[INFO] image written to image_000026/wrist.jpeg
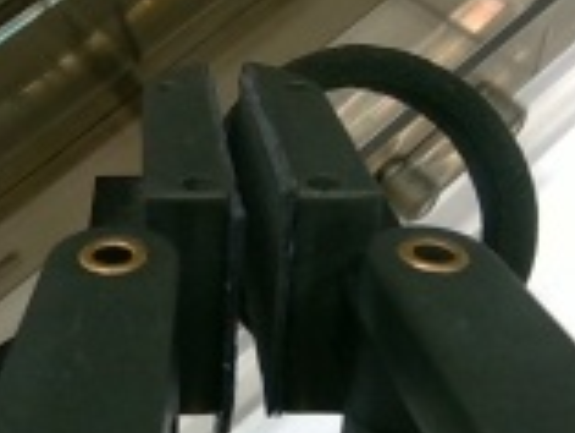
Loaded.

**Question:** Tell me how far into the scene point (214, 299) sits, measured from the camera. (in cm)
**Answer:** 8.3

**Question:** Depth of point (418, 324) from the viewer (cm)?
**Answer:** 6.7

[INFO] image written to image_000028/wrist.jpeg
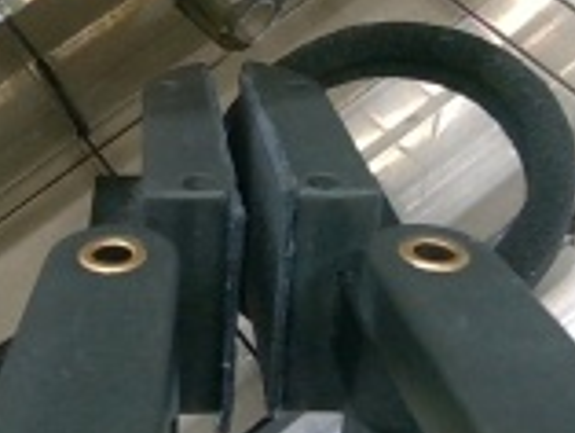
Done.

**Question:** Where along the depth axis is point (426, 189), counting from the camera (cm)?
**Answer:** 14.0

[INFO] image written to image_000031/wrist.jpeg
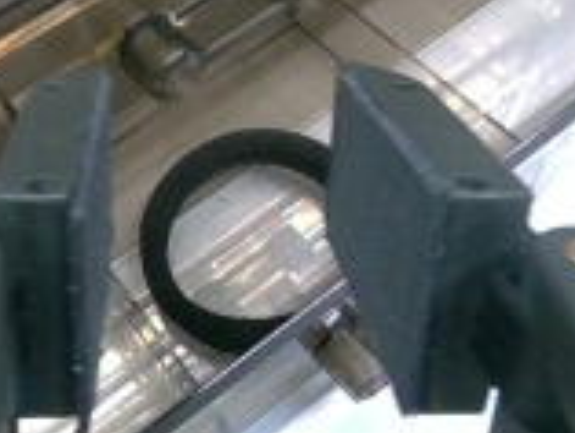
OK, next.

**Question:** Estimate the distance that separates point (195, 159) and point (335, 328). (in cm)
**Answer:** 5.0

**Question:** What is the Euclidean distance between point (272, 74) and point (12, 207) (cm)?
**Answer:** 11.8

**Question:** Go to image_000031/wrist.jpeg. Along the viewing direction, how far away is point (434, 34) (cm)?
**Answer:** 18.7

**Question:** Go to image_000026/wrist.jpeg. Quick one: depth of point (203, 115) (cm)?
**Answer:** 9.6

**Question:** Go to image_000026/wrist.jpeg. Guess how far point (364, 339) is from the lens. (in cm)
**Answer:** 8.2

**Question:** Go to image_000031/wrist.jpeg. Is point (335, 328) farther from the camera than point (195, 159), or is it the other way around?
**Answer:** point (195, 159)

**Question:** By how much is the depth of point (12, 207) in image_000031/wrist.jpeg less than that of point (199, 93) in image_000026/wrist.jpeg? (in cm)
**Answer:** 3.3

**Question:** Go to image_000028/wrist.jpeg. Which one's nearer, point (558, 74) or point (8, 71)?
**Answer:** point (8, 71)

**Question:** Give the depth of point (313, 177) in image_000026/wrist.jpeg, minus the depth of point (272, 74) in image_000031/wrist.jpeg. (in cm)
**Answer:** -9.8

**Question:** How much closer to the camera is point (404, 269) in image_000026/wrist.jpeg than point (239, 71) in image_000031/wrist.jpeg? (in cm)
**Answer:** 10.7

